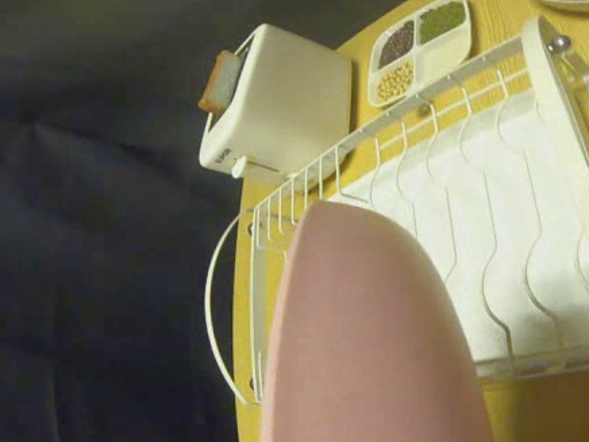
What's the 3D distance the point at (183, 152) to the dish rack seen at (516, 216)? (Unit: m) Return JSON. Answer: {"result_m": 0.907}
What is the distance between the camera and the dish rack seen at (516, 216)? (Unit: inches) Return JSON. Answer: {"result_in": 12.2}
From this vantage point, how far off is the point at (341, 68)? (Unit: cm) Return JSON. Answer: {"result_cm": 59.9}
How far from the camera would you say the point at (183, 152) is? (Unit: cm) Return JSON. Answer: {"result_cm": 107.2}
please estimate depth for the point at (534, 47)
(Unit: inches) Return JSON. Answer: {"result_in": 7.8}
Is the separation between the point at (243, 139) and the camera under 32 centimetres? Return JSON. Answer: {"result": false}
